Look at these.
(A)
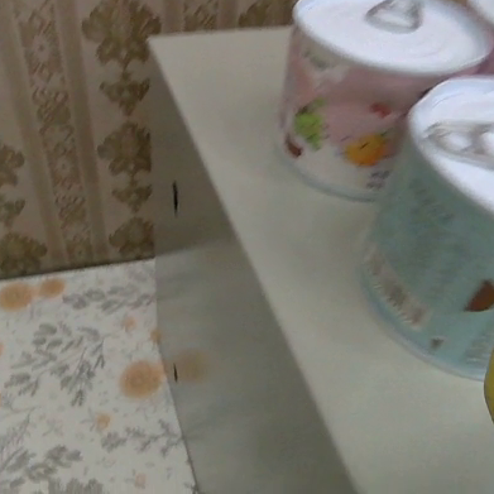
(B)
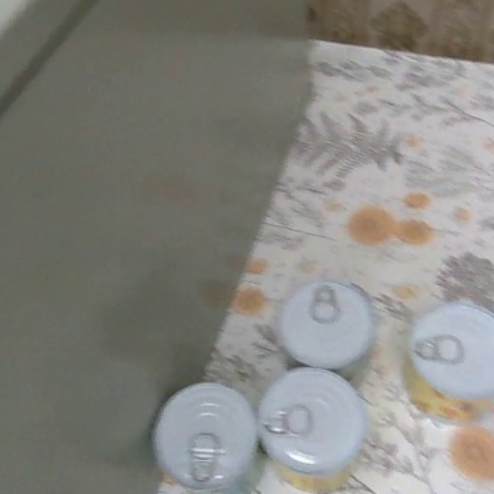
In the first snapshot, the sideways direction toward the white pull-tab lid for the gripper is right.
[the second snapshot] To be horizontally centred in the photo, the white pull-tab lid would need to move left.
